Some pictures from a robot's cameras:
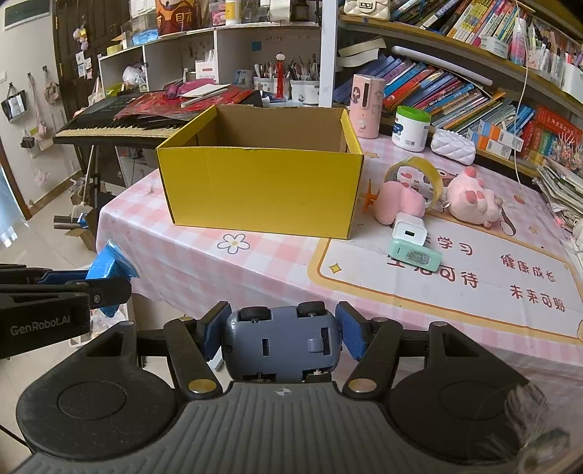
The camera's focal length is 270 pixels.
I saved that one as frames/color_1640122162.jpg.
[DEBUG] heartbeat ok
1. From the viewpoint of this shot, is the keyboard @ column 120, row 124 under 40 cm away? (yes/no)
no
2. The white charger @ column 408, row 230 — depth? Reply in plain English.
It's roughly 30.9 cm from the lens.
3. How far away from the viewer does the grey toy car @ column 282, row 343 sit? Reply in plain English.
Around 11.2 cm.
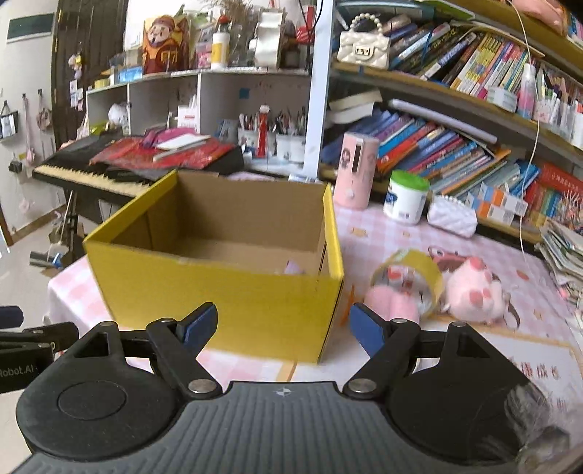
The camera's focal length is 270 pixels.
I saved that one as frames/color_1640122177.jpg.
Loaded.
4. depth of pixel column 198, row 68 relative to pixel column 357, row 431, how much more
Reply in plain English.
Around 70.0 cm, I think.
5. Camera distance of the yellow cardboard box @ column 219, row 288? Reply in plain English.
Close to 20.9 cm.
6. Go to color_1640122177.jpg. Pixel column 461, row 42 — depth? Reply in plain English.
41.7 cm, roughly.
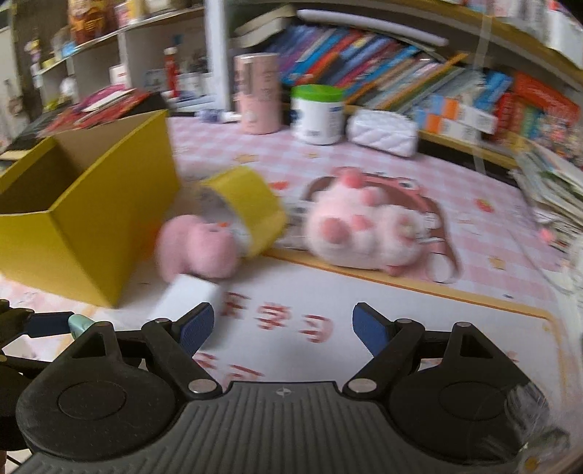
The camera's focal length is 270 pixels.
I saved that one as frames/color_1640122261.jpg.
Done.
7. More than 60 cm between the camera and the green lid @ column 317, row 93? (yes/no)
no
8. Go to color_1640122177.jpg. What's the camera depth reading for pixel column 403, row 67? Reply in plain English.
I'd estimate 51.4 cm.
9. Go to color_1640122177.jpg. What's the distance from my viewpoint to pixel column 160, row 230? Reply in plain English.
Roughly 35.9 cm from the viewpoint.
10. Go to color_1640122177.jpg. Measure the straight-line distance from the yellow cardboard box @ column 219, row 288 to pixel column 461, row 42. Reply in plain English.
That's roughly 75.2 cm.
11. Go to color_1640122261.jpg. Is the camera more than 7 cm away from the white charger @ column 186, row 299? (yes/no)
yes
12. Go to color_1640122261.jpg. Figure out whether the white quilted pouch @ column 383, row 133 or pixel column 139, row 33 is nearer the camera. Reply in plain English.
the white quilted pouch @ column 383, row 133
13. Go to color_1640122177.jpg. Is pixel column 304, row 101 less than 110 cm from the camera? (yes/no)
yes
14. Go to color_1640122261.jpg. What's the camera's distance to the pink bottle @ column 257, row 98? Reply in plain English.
The depth is 45.3 cm.
